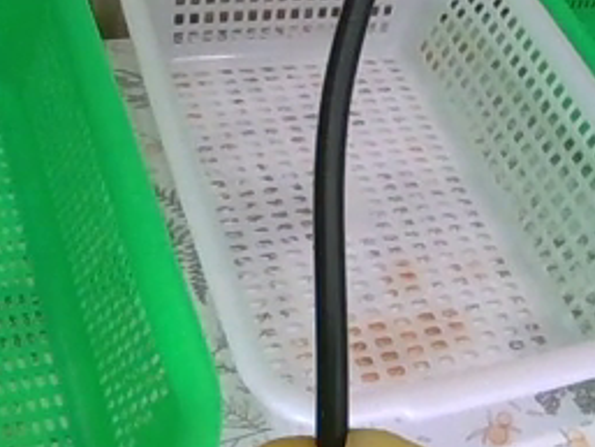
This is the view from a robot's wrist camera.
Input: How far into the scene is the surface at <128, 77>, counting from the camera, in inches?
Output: That's 23.4 in.
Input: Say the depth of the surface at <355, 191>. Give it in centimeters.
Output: Roughly 57.3 cm.
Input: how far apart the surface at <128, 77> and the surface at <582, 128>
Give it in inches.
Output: Just about 11.5 in.
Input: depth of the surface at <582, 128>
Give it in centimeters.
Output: The camera is 53.1 cm from the surface at <582, 128>.
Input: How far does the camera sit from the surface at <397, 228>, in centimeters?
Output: Close to 56.1 cm.
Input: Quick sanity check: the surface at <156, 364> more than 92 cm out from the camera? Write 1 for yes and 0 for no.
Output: 0
